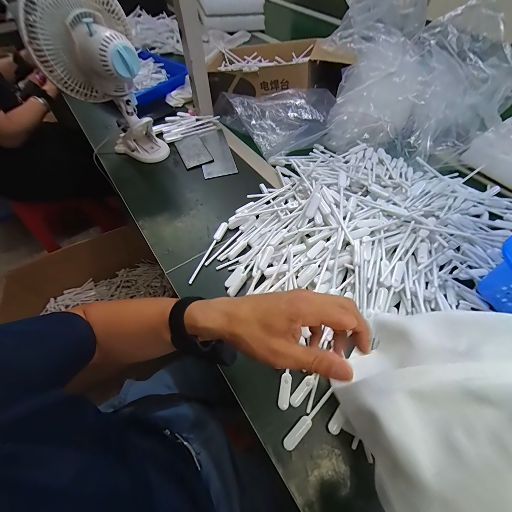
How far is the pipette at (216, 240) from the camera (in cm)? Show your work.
Edge pixels: (227, 222), (188, 282)
Actual span ≈ 13.5 cm
Span in the image = sqrt((227 - 188)^2 + (282 - 222)^2) = 72 px
Focal length ≈ 260 px
Distance = focal length * actual span / span in the image = 260 * 13.5 / 72 = 48.8 cm
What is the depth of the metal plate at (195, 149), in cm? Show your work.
Edge pixels: (186, 136), (201, 165)
Actual span ≈ 8.3 cm
Span in the image = sqrt((201 - 186)^2 + (165 - 136)^2) = 33 px
Distance = focal length * actual span / span in the image = 260 * 8.3 / 33 = 65.4 cm
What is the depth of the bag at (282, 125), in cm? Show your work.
Edge pixels: (214, 110), (334, 103)
Actual span ≈ 32.3 cm
Span in the image = sqrt((334 - 214)^2 + (110 - 103)^2) = 120 px
Distance = focal length * actual span / span in the image = 260 * 32.3 / 120 = 70.0 cm
